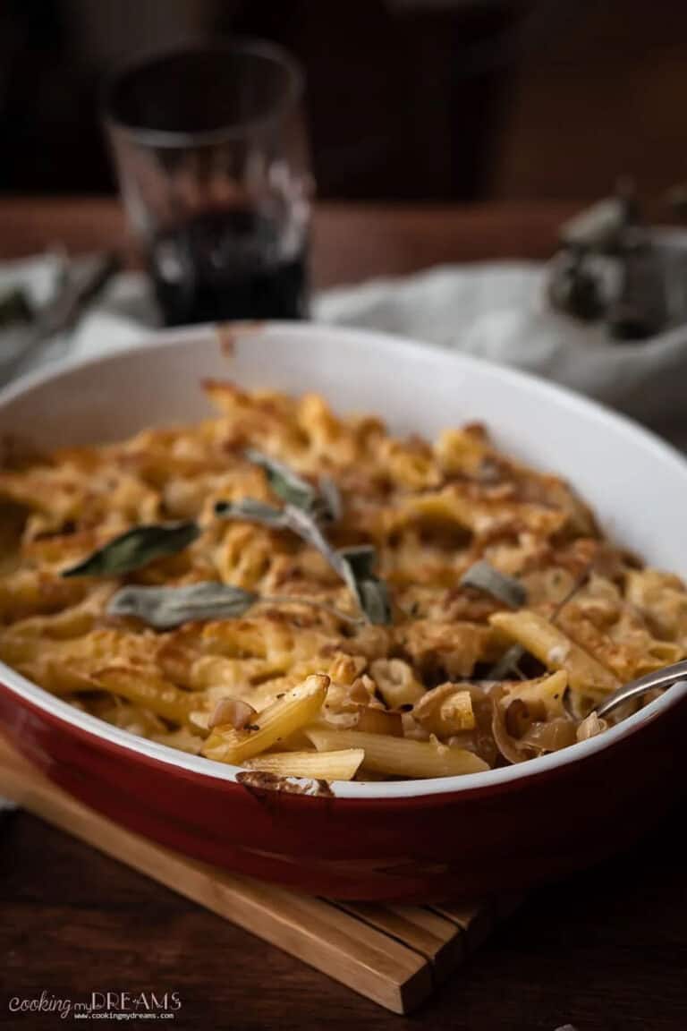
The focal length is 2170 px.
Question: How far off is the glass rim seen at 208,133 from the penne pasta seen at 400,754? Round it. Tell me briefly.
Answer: approx 14 inches

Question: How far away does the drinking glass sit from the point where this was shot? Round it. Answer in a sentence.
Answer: The depth is 31 inches.

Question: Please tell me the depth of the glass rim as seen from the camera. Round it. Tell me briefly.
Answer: Somewhere near 33 inches.

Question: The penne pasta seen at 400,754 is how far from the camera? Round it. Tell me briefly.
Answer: Somewhere near 22 inches.

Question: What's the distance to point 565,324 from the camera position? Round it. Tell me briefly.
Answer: Depth: 31 inches.

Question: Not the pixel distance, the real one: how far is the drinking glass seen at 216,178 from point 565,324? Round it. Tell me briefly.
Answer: Around 5 inches, point to point.

